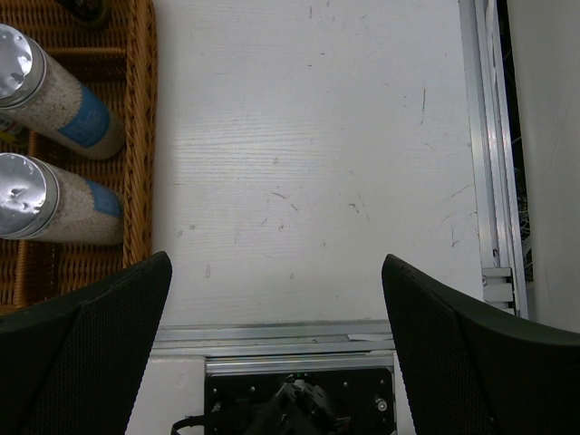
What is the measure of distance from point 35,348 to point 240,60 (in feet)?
1.336

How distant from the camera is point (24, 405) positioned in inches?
2.75

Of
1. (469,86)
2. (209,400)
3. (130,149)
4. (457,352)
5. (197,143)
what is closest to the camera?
(457,352)

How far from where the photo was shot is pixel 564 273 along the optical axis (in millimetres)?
412

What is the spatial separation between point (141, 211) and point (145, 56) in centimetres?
15.7

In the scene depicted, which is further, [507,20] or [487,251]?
[507,20]

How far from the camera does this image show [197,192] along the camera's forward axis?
1.304ft

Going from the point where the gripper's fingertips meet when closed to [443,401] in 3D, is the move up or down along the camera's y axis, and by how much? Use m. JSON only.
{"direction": "down", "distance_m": 0.029}

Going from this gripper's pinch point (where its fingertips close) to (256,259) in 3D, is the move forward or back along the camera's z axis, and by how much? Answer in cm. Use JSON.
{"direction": "forward", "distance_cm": 24.3}

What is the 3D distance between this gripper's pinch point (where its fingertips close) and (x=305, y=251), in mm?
248

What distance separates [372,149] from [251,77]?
16.4cm

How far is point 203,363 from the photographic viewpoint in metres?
0.373

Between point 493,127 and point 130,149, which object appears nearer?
point 130,149

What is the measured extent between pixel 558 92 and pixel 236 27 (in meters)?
0.395

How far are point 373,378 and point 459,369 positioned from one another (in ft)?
1.091

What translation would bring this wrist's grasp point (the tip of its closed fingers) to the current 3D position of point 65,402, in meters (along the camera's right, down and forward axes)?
(-0.046, 0.025, -0.068)

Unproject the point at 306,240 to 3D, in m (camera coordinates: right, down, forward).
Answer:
(0.018, 0.020, 0.397)

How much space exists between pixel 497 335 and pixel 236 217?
0.344m

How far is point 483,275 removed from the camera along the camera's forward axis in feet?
1.350

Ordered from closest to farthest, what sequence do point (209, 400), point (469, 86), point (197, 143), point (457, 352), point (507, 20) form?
1. point (457, 352)
2. point (209, 400)
3. point (197, 143)
4. point (469, 86)
5. point (507, 20)

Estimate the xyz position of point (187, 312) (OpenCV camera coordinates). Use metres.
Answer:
(-0.112, 0.097, 0.384)

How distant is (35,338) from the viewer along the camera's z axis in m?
0.072

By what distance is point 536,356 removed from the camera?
56 mm

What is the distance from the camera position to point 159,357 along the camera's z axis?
1.231ft

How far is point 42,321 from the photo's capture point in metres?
0.078

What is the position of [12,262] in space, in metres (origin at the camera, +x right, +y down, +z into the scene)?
(-0.297, 0.042, 0.375)
